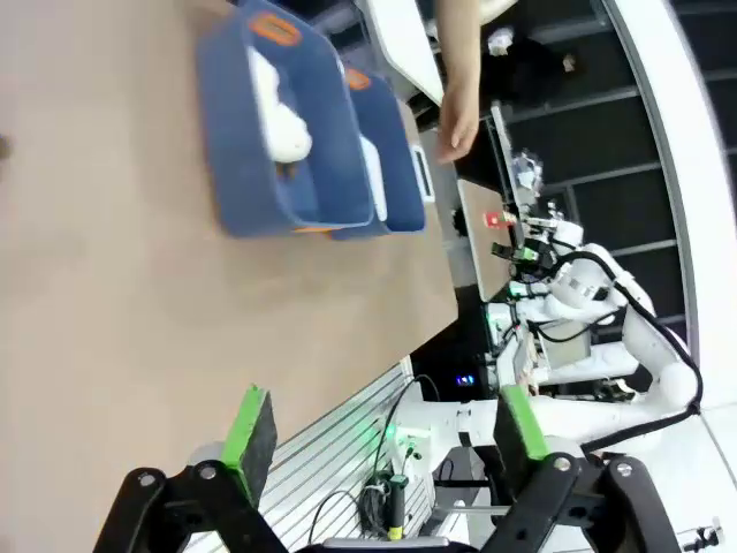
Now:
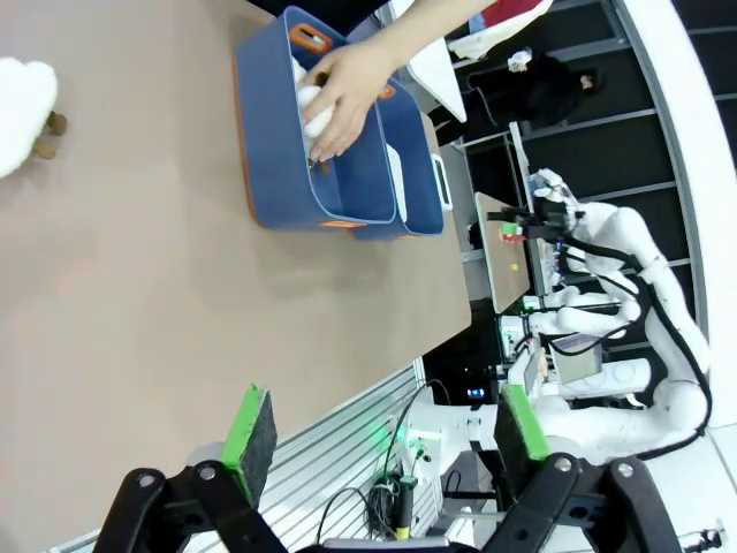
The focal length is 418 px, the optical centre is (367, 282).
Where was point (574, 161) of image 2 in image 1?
[558, 143]
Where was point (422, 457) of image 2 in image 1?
[412, 455]
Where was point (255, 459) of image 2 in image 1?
on the gripper
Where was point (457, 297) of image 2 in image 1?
[442, 293]
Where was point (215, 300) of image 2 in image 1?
[183, 319]
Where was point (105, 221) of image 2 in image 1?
[59, 246]
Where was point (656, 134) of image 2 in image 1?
[640, 115]
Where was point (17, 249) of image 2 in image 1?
out of view
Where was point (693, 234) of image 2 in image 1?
[680, 216]
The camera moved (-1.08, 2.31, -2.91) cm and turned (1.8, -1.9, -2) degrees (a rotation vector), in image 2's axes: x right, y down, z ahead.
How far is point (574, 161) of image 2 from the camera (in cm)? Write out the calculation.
Same point in image 1: (558, 143)
Lens distortion: too large to triangulate
Depth by eye ≈ 441.3 cm
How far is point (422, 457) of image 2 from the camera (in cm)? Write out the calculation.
Same point in image 1: (412, 455)
Lens distortion: too large to triangulate
Depth by eye ≈ 96.7 cm
